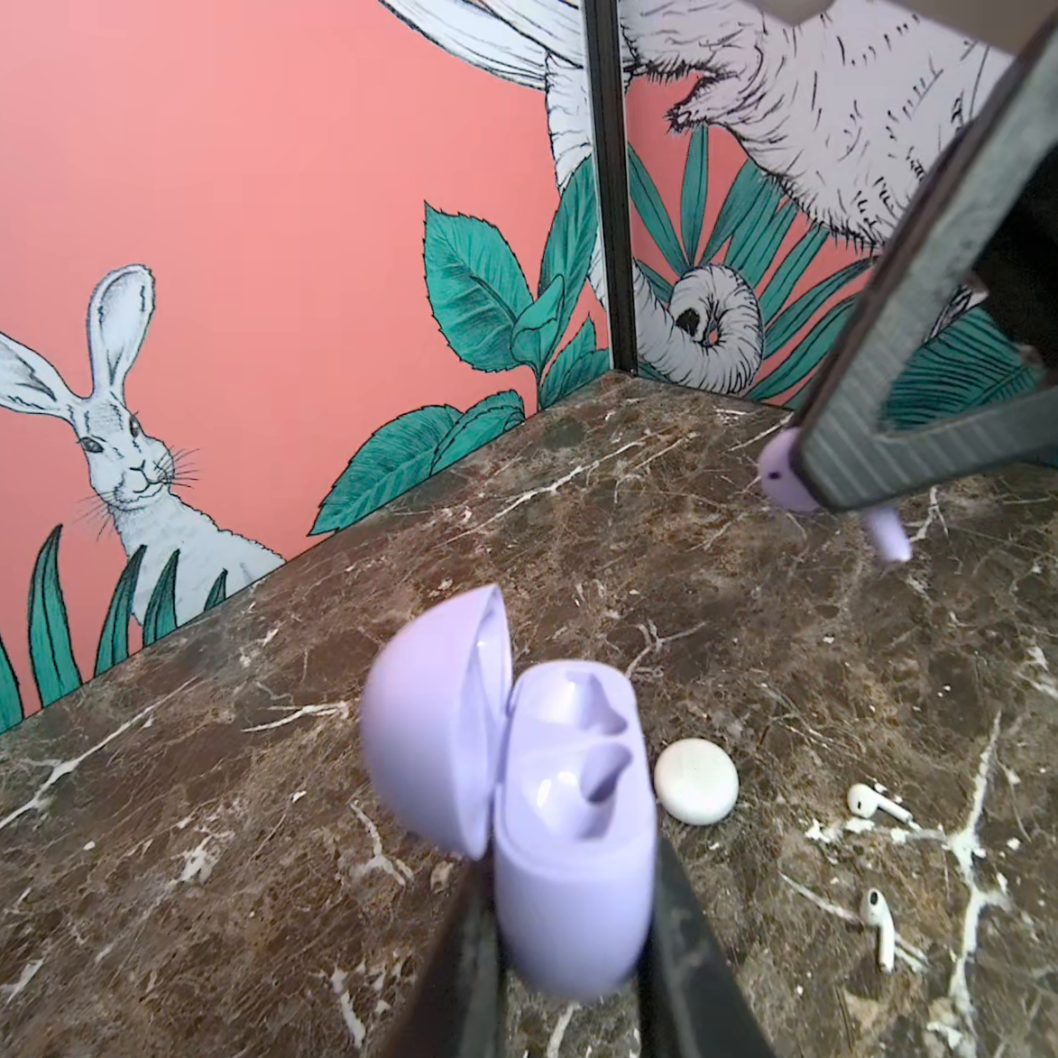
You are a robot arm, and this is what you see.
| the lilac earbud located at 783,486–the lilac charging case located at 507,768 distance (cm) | 7.7 |
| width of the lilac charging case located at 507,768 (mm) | 30 |
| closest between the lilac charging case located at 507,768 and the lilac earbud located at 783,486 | lilac charging case |
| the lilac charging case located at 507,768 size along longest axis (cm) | 4.8 |
